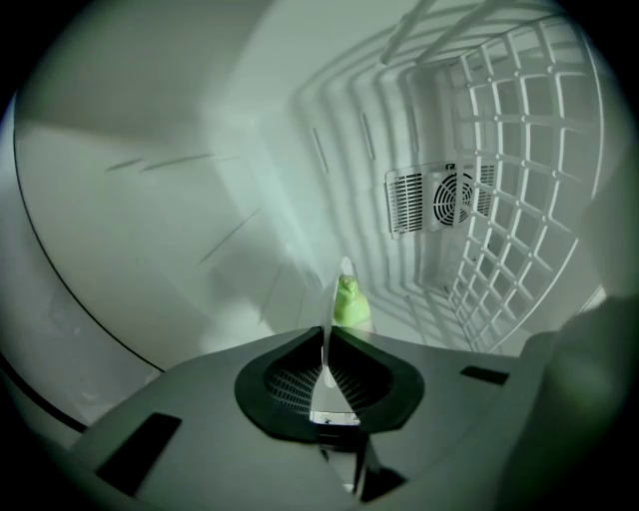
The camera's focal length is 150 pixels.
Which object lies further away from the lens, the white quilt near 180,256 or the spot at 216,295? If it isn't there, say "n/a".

n/a

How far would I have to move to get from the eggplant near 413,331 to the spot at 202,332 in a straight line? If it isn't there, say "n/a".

n/a

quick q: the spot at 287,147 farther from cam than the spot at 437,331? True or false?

false

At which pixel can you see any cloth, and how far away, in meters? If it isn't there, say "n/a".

n/a

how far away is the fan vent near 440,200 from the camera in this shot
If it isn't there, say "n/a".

Its depth is about 0.172 metres.

